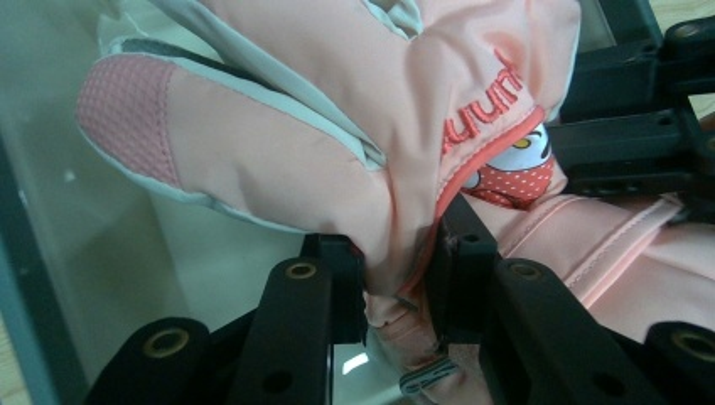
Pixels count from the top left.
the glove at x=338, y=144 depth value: 3 in
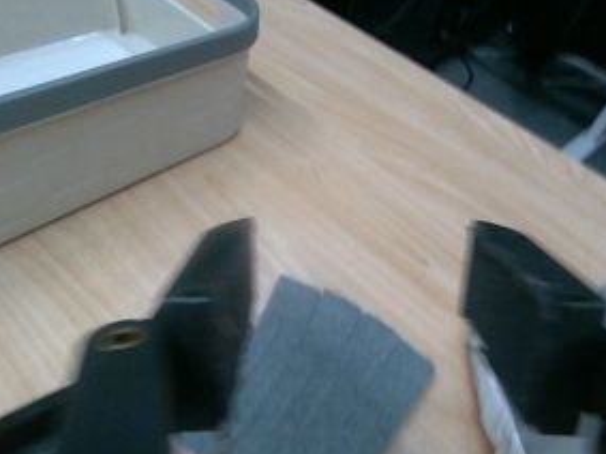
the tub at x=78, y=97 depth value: 9 in
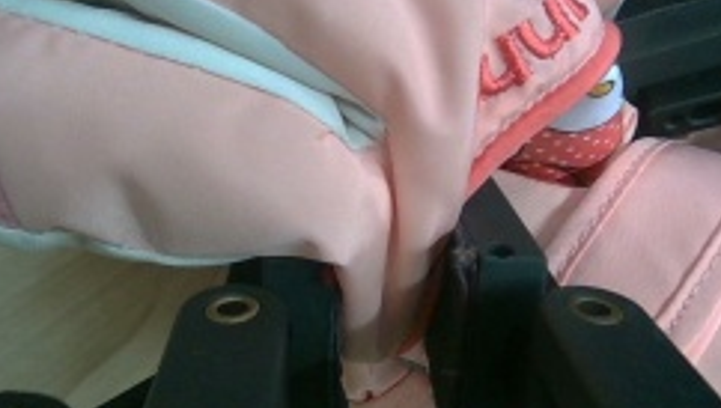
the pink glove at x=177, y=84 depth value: 3 in
